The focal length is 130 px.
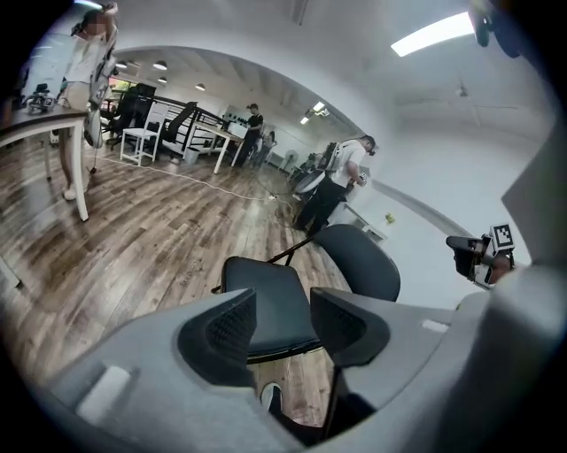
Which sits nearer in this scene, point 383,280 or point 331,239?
point 383,280

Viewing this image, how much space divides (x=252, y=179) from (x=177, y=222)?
2.596 metres

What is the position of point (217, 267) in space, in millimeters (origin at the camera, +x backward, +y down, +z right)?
(-937, 329, -505)

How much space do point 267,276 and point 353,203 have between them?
2.915m

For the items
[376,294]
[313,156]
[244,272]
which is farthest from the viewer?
[313,156]

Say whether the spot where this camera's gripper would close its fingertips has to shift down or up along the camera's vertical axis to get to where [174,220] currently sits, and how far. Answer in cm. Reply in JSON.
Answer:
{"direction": "up", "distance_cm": 9.1}

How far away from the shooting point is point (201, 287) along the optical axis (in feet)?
2.448

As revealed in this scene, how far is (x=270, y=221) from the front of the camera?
6.515 feet

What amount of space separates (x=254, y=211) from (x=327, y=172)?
1188mm

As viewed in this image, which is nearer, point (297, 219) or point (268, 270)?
point (268, 270)

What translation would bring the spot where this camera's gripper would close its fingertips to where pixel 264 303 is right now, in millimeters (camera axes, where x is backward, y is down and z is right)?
(-374, 259, -84)

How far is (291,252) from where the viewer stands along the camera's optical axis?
0.715 meters

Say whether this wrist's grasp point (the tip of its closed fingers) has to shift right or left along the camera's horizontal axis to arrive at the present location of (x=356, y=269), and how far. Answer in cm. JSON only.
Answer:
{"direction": "right", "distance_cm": 28.3}

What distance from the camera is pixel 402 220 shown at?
69.15 inches

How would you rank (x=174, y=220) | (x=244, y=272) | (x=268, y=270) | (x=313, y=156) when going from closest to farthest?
(x=244, y=272), (x=268, y=270), (x=174, y=220), (x=313, y=156)

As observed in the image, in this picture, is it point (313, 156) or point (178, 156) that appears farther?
point (313, 156)

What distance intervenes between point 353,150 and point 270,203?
5.512 feet

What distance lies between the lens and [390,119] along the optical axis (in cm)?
201.8

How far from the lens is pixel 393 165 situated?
210.0 centimetres

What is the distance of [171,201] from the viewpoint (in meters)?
1.179

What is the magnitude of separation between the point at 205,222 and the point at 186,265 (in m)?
0.552

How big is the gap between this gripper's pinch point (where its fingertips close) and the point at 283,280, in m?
0.565

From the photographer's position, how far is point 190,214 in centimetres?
120.7

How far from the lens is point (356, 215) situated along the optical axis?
2069 mm

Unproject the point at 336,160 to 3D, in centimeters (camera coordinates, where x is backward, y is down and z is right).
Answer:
(-158.7, -84.6, 69.1)

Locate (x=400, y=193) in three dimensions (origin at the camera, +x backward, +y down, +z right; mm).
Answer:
(-1933, -572, 2105)

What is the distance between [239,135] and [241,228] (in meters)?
2.506
